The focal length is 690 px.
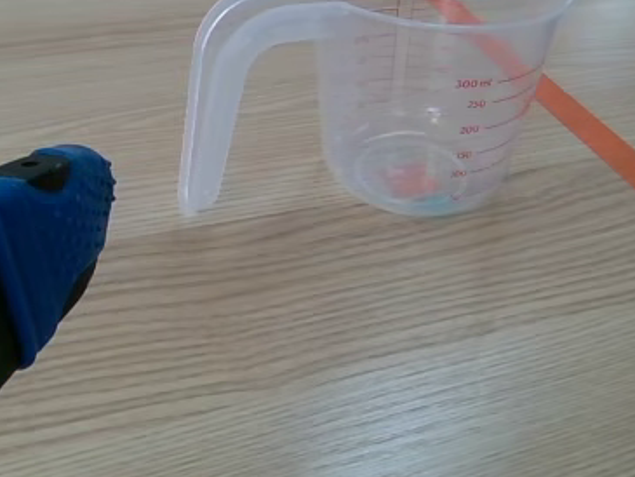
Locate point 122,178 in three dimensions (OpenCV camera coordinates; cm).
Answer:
(-7.9, -2.5, 27.8)

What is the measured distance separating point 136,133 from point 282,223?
90 mm

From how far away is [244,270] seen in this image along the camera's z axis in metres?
0.242

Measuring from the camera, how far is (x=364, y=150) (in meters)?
0.249

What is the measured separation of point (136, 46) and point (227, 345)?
0.218 m

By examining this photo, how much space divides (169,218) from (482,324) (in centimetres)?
12.1

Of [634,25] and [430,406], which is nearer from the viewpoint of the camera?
[430,406]

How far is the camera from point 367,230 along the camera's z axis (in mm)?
261

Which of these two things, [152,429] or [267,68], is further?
[267,68]

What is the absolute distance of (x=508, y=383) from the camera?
210mm

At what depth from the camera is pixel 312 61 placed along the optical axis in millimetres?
362

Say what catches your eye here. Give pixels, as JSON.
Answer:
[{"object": "clear measuring jug", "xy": [411, 70]}]

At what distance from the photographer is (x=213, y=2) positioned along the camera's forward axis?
0.416 m

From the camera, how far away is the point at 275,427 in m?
0.195

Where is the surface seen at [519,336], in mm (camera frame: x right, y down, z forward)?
(65, 32, 224)

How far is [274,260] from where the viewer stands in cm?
24.6

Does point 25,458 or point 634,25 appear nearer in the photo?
point 25,458

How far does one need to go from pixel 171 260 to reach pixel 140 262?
0.036 ft
